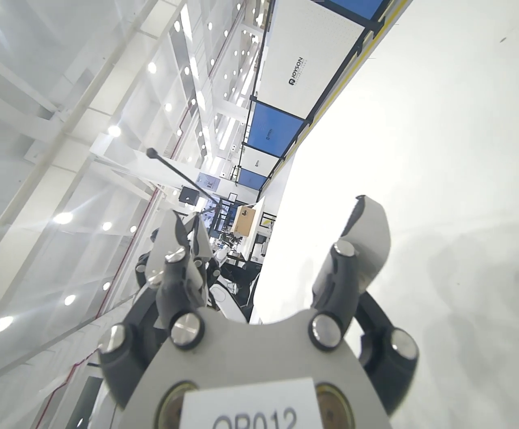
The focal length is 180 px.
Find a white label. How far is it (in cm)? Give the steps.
Location: (255, 406)
Edge pixels: (183, 403), (317, 403)
Apparent size = 317 - 183 = 134 px
True size ~ 3.1 cm
Depth = focal length * true size / apparent size = 180 * 3.1 / 134 = 4.2 cm
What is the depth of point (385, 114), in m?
0.251
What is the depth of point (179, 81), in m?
4.714
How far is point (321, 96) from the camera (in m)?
2.549
